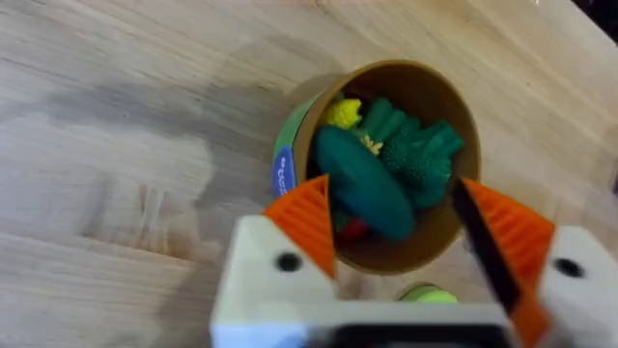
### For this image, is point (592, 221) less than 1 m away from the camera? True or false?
true

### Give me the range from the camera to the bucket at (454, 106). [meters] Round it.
0.24

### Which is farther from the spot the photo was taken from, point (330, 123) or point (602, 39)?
point (602, 39)

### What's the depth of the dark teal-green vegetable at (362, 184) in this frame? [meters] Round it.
0.21

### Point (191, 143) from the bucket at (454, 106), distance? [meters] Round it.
0.19

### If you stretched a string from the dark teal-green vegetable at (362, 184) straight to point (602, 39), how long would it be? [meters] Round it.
0.47

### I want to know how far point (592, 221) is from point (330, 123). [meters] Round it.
0.47

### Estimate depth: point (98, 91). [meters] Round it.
0.24

